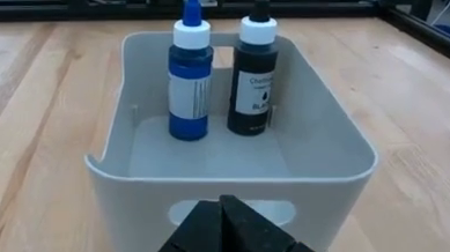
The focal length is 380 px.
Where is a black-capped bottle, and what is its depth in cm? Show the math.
Location: (256, 52)
Endpoints: (234, 57), (276, 61)
Size in pixels = √((276 − 234)² + (61 − 57)²) = 42 px
True size ≈ 3.2 cm
Depth = focal length × true size / size in pixels = 380 × 3.2 / 42 = 29.0 cm
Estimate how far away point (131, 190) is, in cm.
16.0
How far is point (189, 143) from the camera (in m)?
0.319
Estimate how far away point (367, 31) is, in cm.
57.3
